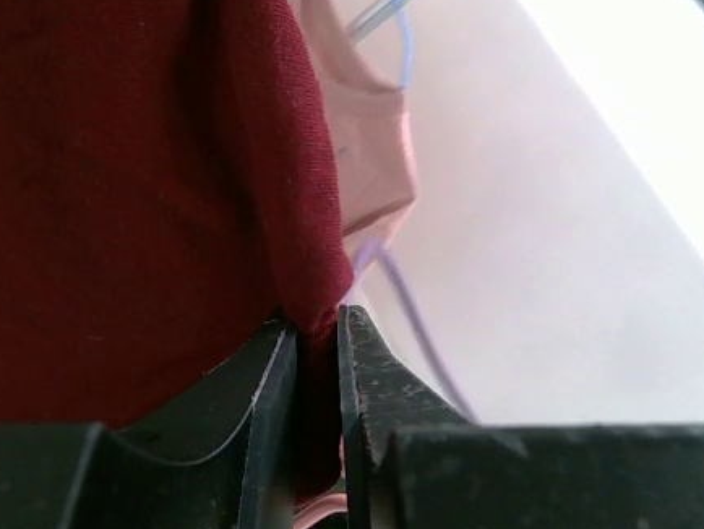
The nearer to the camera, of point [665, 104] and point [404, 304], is point [404, 304].
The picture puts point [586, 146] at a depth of 75 cm.
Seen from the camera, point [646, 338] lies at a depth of 75 cm.
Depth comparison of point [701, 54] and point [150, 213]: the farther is point [701, 54].
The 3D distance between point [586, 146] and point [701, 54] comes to 134 cm.
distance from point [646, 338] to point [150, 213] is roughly 73 cm
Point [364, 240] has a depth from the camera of 67 cm.
